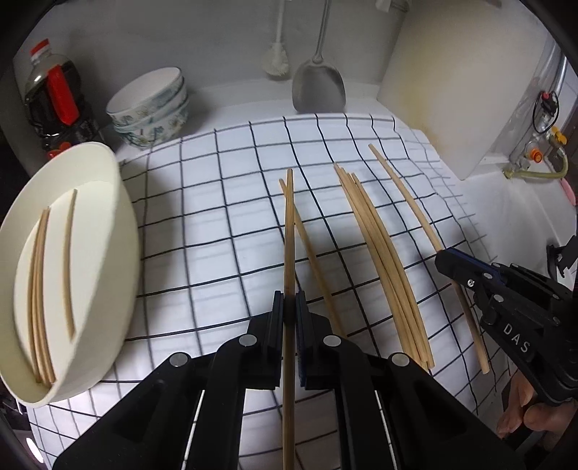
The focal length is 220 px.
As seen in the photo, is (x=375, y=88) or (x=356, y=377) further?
(x=375, y=88)

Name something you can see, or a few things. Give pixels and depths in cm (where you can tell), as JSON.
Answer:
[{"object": "white brush", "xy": [276, 62], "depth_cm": 27.8}, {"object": "hanging metal spatula", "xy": [318, 87], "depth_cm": 27.2}, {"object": "cream oval dish", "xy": [108, 203]}, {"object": "pale cutting board", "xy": [462, 80]}, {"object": "red label", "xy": [54, 90]}, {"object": "checked cloth", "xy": [202, 231], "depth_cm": 20.5}]

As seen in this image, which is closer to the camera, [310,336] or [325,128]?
[310,336]

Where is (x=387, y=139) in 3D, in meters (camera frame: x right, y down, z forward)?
(0.154, -0.162, 0.298)

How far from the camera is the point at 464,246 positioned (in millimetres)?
223

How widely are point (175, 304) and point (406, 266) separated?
226 mm

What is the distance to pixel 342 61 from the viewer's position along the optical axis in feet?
1.044

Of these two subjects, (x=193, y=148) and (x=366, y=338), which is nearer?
(x=366, y=338)

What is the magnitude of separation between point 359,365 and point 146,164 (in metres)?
0.299

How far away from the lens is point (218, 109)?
324mm

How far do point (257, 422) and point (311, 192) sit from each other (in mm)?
230

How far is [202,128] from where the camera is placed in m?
0.294

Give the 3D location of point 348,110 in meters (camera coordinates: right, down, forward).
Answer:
(0.113, -0.249, 0.358)

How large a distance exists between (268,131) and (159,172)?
0.148 m

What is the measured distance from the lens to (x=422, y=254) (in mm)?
215

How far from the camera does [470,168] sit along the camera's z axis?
275 millimetres

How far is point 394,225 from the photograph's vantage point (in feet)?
0.753

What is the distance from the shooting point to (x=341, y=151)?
0.913ft
